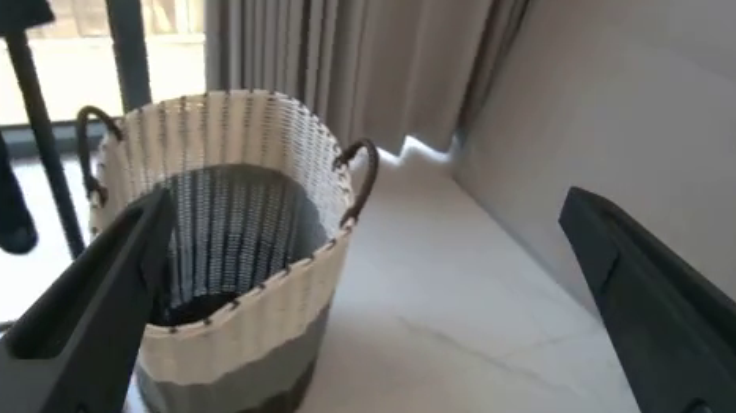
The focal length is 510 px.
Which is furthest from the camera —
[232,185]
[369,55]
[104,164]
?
[369,55]

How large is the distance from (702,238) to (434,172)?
0.68 m

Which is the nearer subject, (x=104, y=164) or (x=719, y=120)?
(x=104, y=164)

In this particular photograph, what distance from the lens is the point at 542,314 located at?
3.656ft

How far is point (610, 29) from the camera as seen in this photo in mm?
1082

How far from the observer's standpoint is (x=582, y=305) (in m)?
1.16

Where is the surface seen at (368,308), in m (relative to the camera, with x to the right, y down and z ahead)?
(-0.003, 0.206, 1.037)

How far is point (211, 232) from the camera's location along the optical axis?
92.8 cm

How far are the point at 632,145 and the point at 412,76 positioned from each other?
54.7 cm

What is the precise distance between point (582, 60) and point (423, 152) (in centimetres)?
52.5

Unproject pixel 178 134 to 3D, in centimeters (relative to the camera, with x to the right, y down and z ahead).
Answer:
(-29.3, -11.1, 76.7)

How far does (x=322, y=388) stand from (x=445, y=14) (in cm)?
92.0

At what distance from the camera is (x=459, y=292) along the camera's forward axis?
1121mm

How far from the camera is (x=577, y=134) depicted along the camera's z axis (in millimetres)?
1154

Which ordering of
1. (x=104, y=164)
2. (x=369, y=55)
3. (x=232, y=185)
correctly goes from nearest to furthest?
(x=104, y=164)
(x=232, y=185)
(x=369, y=55)

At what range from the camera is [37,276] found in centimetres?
90.8

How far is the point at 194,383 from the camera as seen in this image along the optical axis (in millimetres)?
569

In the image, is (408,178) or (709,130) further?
(408,178)

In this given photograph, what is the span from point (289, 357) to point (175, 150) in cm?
36.5

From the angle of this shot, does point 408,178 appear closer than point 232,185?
No

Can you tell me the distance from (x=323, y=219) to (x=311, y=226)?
60mm

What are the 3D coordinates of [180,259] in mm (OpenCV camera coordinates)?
(-343, 96, 905)

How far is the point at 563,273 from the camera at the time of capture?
119.3 centimetres
